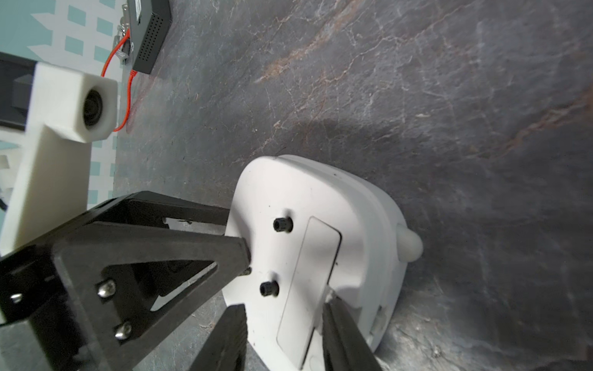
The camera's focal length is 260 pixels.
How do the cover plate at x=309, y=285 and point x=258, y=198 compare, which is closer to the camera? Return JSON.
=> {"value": "cover plate at x=309, y=285"}
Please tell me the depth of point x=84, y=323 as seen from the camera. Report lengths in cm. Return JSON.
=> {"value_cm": 10.8}
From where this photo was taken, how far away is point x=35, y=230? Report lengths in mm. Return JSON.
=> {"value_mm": 110}
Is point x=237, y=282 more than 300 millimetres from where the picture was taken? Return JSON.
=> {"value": false}
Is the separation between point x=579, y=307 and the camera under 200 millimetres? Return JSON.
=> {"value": true}
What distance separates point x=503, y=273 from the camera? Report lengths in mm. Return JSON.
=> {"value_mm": 97}
